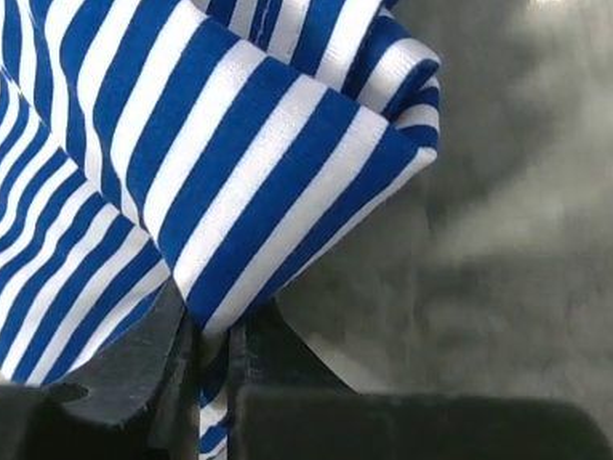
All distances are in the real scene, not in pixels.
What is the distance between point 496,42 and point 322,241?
0.142 ft

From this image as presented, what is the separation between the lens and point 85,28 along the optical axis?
0.353 feet

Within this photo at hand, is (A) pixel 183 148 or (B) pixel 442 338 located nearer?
(A) pixel 183 148

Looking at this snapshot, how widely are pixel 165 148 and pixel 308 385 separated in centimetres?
4.8

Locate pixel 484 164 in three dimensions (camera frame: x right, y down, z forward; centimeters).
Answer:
(3.1, -1.2, 11.2)

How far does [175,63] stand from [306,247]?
0.038 metres

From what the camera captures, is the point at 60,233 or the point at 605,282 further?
the point at 60,233

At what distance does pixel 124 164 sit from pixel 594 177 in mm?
78

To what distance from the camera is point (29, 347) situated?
6.90 inches

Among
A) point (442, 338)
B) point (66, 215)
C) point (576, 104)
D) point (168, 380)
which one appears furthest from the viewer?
point (66, 215)

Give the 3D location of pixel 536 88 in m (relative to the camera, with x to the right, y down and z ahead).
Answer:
(0.037, -0.023, 0.103)

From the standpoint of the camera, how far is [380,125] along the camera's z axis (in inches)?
3.81

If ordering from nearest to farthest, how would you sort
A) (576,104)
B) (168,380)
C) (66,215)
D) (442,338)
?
(168,380) → (576,104) → (442,338) → (66,215)

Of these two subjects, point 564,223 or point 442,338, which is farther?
point 442,338

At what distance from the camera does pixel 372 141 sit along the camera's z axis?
0.320 ft

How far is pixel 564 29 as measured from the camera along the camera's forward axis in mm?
98

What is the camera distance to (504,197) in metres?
0.112

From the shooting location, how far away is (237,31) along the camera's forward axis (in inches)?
4.59

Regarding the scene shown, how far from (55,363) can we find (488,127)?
5.18 inches

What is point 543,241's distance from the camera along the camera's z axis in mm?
110

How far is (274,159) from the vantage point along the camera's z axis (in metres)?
0.099

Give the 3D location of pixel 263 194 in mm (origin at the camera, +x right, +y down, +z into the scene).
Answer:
(-7, -6, 101)
